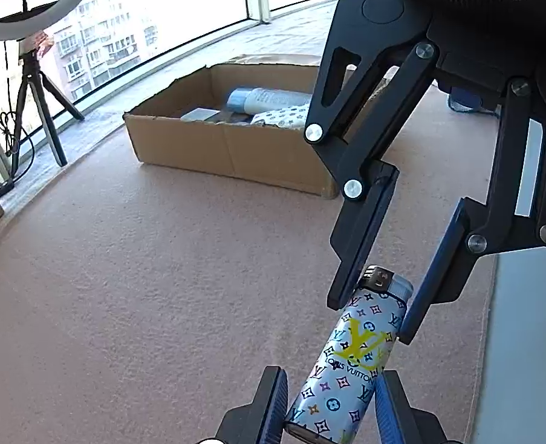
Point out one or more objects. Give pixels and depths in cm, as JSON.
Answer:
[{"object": "pink worktop", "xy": [100, 291], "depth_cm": 27.6}, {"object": "open cardboard box", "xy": [233, 152], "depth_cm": 33.8}]

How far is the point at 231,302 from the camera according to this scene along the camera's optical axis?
24.8 cm

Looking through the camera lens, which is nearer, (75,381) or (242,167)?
(75,381)

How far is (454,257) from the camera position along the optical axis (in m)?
0.124

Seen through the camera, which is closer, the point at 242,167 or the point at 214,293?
the point at 214,293

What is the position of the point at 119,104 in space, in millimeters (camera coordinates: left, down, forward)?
(299, -232, 651)

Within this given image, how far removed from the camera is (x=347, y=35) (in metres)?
0.133

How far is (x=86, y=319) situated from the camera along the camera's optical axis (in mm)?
256

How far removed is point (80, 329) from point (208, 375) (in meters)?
0.118

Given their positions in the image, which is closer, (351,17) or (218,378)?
(351,17)

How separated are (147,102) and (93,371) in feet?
1.026

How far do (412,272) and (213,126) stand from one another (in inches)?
8.28

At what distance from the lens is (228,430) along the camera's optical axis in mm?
83

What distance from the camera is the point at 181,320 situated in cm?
24.3

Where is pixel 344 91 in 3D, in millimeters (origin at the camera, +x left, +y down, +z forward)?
(-26, -52, 137)

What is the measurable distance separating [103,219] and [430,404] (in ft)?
1.093

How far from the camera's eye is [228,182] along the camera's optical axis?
1.184ft

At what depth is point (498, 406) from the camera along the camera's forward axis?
0.161m
